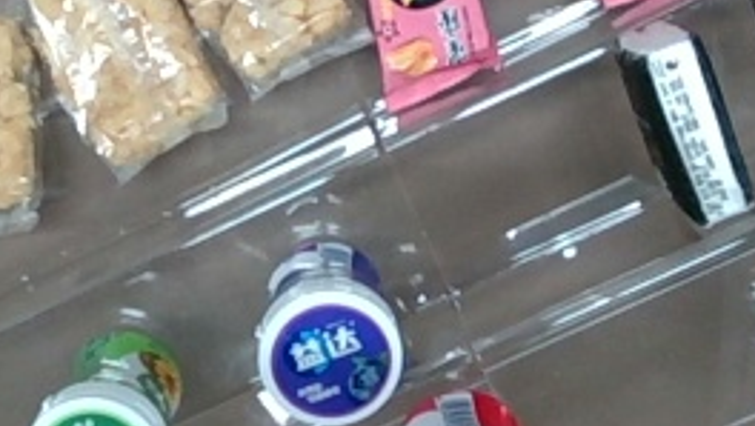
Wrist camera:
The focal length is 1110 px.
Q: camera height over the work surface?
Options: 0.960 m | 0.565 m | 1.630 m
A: 0.565 m
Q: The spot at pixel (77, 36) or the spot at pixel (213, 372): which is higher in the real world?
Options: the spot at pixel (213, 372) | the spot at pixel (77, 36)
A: the spot at pixel (77, 36)
